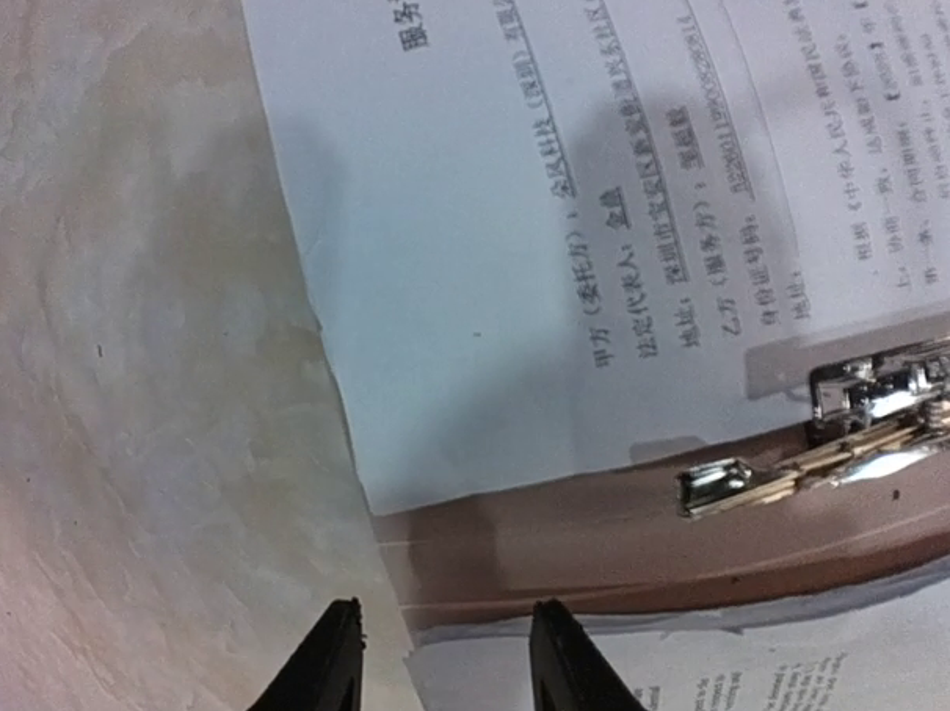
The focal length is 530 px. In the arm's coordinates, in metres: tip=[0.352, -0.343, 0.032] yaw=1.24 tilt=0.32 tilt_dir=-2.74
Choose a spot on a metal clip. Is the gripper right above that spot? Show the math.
Metal clip: pixel (878, 404)
Where the gripper would land: (474, 542)
Offset right in the picture ≈ 0.092 m
Offset up in the picture ≈ 0.039 m
Picture right, in the arm's axes = (cos(yaw), sin(yaw)) = (cos(1.24), sin(1.24)) = (0.325, 0.946)
Picture up, in the arm's axes = (-sin(yaw), cos(yaw)) = (-0.946, 0.325)
Move = offset right × picture right + offset up × picture up = 0.092 × (0.325, 0.946) + 0.039 × (-0.946, 0.325) = (-0.007, 0.100) m
New position = tip + move = (0.352, -0.343) + (-0.007, 0.100) = (0.345, -0.243) m
Distance to move = √((-0.007)² + 0.100²) = 0.100 m
Lined up (within 0.02 m)? 0.100 ≥ 0.02, so no
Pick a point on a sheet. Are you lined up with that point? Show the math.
Sheet: pixel (585, 204)
Where the gripper would land: (474, 542)
Offset right in the picture ≈ 0.022 m
Offset up in the picture ≈ 0.078 m
Picture right, in the arm's axes = (cos(yaw), sin(yaw)) = (cos(1.24), sin(1.24)) = (0.325, 0.946)
Picture up, in the arm's axes = (-sin(yaw), cos(yaw)) = (-0.946, 0.325)
Move = offset right × picture right + offset up × picture up = 0.022 × (0.325, 0.946) + 0.078 × (-0.946, 0.325) = (-0.067, 0.046) m
New position = tip + move = (0.352, -0.343) + (-0.067, 0.046) = (0.285, -0.297) m
Distance to move = √((-0.067)² + 0.046²) = 0.081 m
Lined up (within 0.02 m)? 0.081 ≥ 0.02, so no
